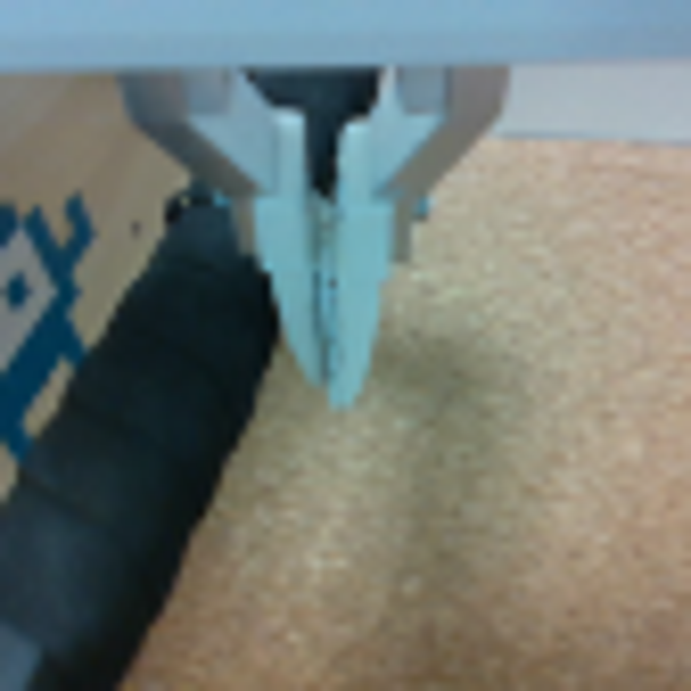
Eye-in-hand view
nearest to cam (pixel (464, 185)|pixel (497, 612)): pixel (497, 612)
depth reading for pixel (382, 538): 31 cm
pixel (514, 217) observed depth: 41 cm
Distance (pixel (464, 185), pixel (382, 538)): 20 cm
